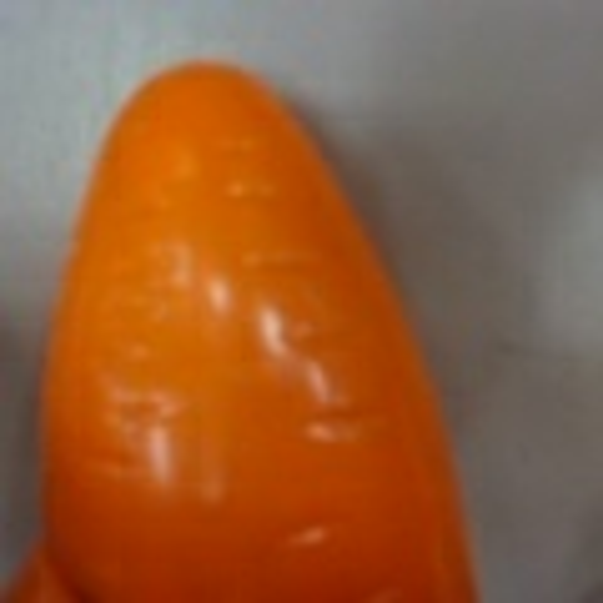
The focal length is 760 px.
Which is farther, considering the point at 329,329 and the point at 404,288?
the point at 404,288

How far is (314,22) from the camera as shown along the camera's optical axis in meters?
0.086

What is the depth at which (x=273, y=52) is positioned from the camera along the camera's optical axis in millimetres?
86

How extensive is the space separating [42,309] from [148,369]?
33 mm

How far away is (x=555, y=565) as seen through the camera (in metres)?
0.092

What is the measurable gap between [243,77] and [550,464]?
5.5cm

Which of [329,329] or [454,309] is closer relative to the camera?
[329,329]

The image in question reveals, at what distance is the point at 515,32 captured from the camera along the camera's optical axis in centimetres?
8.5

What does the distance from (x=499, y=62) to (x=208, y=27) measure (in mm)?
33

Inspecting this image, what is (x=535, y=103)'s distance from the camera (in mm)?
86

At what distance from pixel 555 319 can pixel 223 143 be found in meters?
0.044

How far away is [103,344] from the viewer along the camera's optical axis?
0.064 metres

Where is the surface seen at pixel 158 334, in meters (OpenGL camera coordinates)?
(-0.014, -0.001, -0.063)

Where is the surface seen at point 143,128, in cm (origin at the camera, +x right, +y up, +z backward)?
(-1.6, 1.7, -6.7)

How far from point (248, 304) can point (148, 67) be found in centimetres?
3.8

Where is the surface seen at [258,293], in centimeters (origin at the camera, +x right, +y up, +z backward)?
(-0.5, 0.3, -6.2)

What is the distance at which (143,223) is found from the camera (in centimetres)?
6.4

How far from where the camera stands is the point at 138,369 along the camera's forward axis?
0.063 m

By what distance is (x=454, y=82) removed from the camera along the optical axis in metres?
0.086
